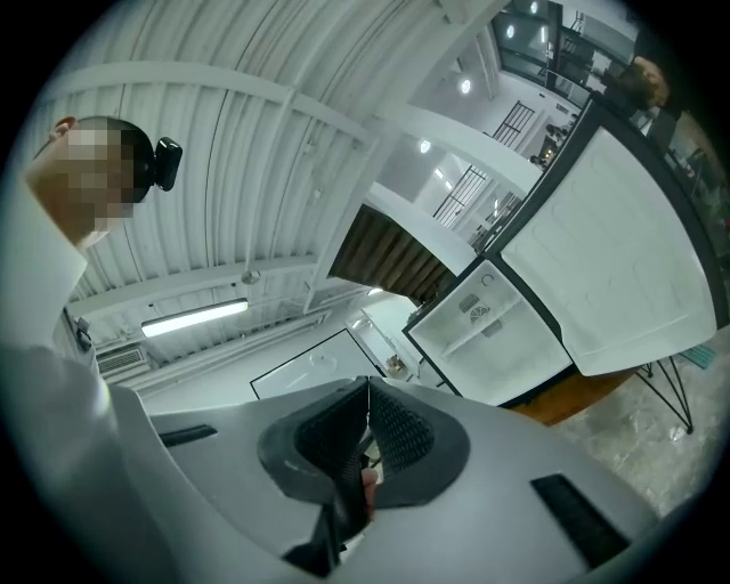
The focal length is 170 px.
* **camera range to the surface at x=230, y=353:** 239 centimeters
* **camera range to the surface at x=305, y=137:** 116 centimeters
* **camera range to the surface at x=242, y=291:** 201 centimeters
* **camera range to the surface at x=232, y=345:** 240 centimeters
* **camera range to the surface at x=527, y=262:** 30 centimeters
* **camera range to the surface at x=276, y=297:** 253 centimeters
